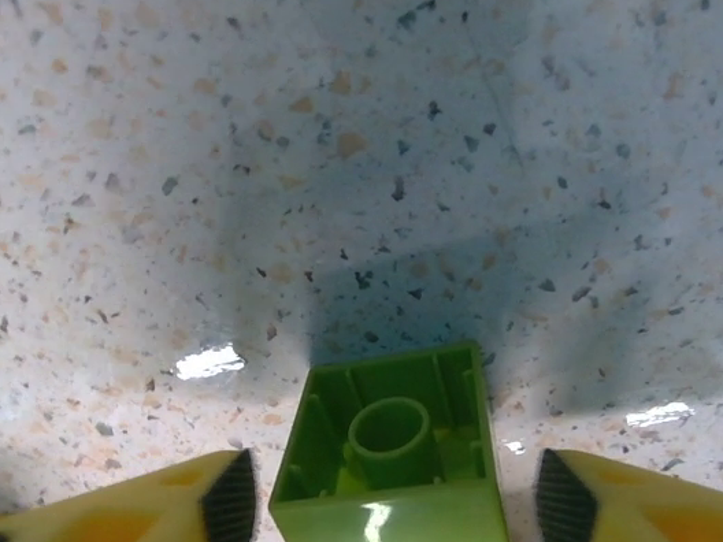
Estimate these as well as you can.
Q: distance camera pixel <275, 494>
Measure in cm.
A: 8.1 centimetres
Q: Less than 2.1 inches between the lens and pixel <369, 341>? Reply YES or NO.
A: NO
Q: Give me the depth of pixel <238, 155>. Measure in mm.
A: 83 millimetres
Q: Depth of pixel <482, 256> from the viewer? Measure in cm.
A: 8.6 centimetres
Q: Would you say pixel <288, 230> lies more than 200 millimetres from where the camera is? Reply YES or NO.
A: NO
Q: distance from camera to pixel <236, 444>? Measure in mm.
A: 112 millimetres
